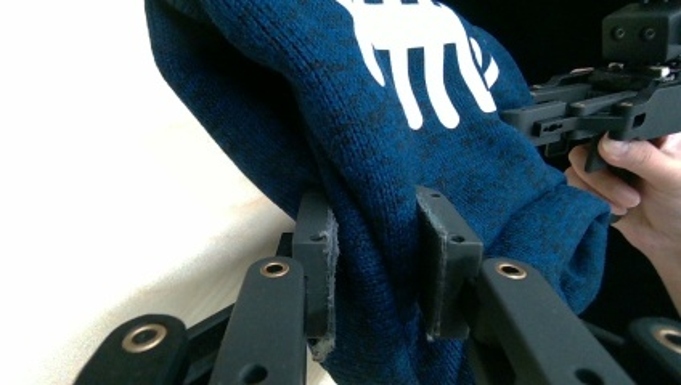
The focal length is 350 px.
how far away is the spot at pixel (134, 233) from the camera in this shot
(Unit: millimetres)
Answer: 167
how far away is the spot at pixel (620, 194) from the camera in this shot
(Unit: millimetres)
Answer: 234
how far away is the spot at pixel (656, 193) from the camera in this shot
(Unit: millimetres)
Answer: 231
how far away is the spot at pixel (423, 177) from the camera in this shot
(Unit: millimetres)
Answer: 142
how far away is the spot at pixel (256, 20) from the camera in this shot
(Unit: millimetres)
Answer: 72
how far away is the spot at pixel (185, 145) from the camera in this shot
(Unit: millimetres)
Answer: 210
